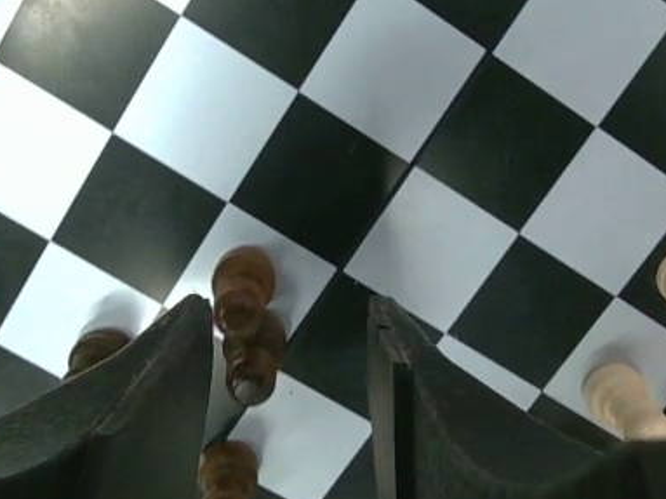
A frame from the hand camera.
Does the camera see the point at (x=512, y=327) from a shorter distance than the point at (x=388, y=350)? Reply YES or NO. NO
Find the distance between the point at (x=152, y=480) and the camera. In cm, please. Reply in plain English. Looks like 9.2 centimetres.
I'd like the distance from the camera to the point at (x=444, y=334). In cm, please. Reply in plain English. The depth is 19.3 centimetres.
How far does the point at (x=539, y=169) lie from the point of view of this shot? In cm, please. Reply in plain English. That's 18.1 centimetres.
